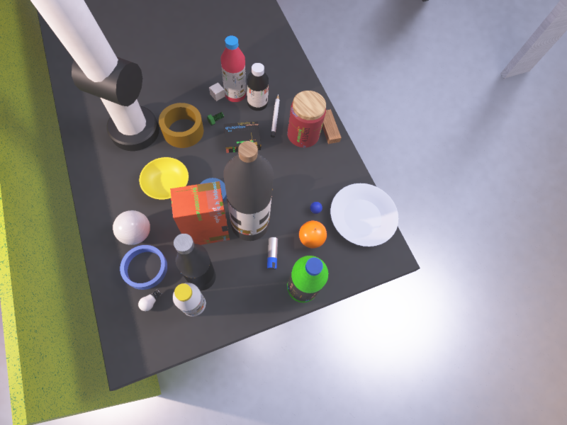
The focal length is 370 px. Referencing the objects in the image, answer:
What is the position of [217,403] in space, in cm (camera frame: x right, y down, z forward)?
(-25.5, 73.4, 141.7)

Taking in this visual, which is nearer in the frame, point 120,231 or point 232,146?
point 120,231

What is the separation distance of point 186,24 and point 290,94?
1.302 ft

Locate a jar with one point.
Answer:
(306, 118)

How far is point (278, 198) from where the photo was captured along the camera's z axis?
89.2cm

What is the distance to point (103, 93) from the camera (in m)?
0.739

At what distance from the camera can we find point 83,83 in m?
0.737

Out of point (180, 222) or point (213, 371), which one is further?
point (213, 371)

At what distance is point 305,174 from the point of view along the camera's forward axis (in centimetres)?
92.4

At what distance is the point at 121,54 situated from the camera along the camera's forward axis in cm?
103.7

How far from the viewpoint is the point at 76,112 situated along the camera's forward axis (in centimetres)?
94.9

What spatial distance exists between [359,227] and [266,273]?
0.807ft

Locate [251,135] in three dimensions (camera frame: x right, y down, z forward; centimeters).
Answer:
(-7.9, -19.4, 92.8)

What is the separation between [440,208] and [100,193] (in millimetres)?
1545

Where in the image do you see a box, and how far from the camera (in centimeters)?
(200, 212), 67.9 centimeters

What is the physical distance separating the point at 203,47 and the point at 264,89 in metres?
0.288

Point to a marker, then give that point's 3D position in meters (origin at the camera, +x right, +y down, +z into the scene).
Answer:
(275, 117), at (-0.022, -0.252, 0.975)

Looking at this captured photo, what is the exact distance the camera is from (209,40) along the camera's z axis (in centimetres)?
108.2

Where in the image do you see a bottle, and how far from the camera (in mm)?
(257,88), 914 mm

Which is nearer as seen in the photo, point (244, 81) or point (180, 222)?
point (180, 222)

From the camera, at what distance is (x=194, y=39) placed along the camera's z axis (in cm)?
108.0
